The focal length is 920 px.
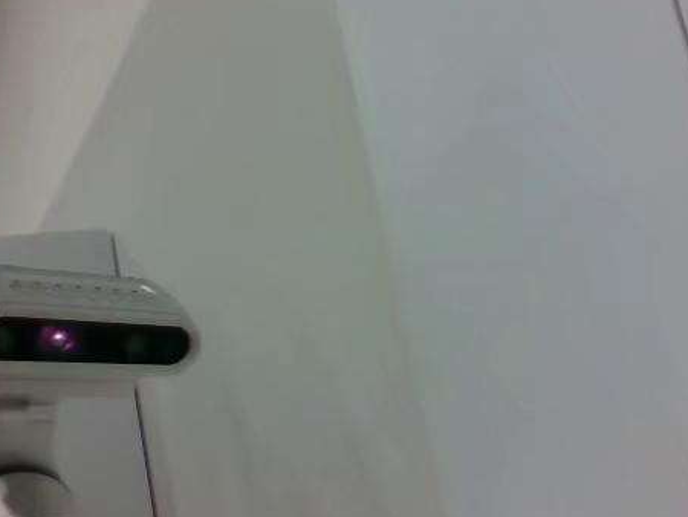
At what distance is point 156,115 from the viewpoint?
186.5 cm

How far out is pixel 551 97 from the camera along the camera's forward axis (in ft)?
2.46

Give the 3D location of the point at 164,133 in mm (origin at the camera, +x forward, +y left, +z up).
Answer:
(1821, 352, 244)

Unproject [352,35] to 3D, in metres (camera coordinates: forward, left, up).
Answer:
(1.074, -0.010, 0.256)

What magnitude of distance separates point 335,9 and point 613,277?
57.7cm

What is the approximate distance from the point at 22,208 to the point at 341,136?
217.4 centimetres

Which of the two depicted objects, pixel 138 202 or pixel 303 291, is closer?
pixel 303 291

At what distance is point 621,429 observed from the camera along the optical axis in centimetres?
68.5

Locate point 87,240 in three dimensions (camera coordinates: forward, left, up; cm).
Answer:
(231.5, 63.9, 4.4)

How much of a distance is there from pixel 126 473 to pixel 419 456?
1108 mm

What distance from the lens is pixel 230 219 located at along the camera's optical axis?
5.053 ft

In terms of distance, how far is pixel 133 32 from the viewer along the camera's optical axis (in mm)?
1970

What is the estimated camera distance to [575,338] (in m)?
0.73

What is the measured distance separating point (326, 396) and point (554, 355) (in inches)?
21.39

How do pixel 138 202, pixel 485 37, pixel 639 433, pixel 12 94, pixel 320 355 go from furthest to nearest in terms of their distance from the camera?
pixel 12 94 → pixel 138 202 → pixel 320 355 → pixel 485 37 → pixel 639 433

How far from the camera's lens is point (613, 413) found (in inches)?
27.22

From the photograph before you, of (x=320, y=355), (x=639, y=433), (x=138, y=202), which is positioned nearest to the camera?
(x=639, y=433)

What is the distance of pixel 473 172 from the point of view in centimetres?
84.7

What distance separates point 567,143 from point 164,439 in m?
1.36

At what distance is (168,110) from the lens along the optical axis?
179.8 centimetres

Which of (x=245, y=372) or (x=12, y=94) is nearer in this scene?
(x=245, y=372)

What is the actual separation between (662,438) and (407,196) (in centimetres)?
39.3

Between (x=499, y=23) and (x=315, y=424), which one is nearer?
(x=499, y=23)
